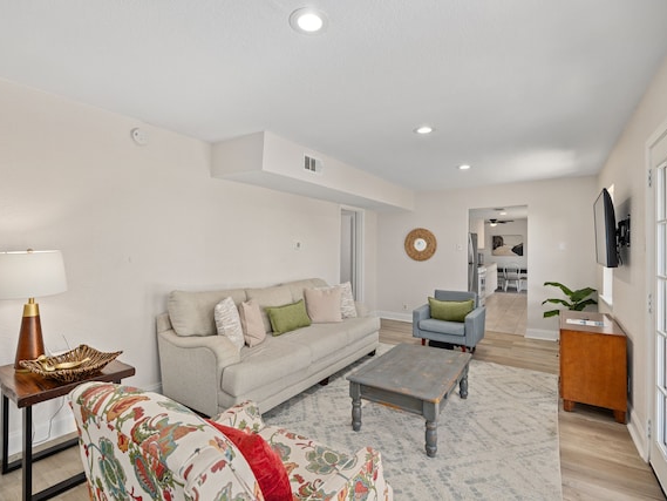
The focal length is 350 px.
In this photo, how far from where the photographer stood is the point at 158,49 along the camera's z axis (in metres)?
1.87

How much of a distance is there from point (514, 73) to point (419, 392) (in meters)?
2.06

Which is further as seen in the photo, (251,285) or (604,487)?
(251,285)

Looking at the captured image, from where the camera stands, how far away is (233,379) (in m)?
2.42

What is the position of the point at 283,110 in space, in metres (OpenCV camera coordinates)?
(-0.39, -1.07, 2.69)

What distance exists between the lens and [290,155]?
341 cm

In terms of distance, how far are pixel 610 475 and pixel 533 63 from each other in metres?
2.46

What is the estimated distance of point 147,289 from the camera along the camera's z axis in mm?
2993

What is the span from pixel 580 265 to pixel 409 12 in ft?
16.0

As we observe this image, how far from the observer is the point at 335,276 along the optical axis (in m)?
5.57

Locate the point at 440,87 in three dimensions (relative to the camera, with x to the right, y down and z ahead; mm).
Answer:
(693, -1063, 2316)

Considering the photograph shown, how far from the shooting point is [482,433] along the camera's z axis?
2.58m

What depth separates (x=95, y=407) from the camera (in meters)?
1.02

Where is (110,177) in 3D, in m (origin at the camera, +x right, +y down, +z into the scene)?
(-1.75, -0.57, 2.74)

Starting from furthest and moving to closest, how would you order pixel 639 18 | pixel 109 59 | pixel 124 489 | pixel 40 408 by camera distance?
pixel 40 408
pixel 109 59
pixel 639 18
pixel 124 489

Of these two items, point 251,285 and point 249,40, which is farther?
point 251,285

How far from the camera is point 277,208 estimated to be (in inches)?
171

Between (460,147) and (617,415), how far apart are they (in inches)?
104

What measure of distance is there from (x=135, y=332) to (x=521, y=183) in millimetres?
5481

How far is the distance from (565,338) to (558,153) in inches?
79.9

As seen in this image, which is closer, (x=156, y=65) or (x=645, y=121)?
(x=156, y=65)

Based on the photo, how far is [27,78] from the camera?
218cm

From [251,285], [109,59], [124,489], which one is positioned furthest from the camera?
[251,285]
